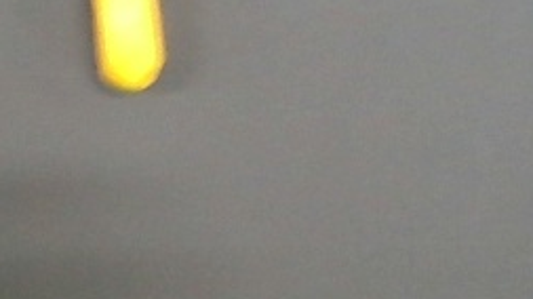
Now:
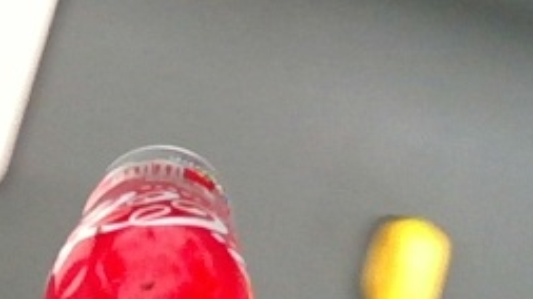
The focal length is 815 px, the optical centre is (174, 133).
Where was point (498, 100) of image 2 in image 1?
out of view
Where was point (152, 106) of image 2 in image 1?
out of view
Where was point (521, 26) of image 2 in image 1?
out of view
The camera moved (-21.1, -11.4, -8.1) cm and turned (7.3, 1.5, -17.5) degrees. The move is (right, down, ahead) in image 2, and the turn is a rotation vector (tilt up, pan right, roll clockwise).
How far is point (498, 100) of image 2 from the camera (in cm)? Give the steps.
In image 1: out of view, so can't triangulate
Depth ≈ 63.8 cm
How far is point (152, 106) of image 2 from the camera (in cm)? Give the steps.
In image 1: out of view, so can't triangulate
Depth ≈ 64.1 cm
